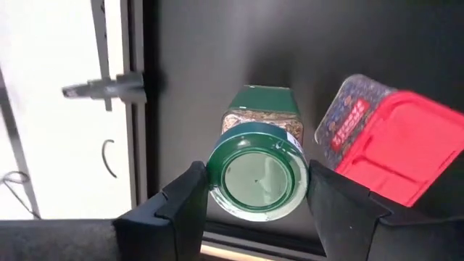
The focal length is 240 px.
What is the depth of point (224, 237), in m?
0.269
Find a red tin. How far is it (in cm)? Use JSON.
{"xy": [395, 141], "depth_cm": 12.7}
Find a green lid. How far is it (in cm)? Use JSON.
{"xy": [258, 177], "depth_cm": 9.4}
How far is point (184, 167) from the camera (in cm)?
26.4
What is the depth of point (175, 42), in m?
0.218
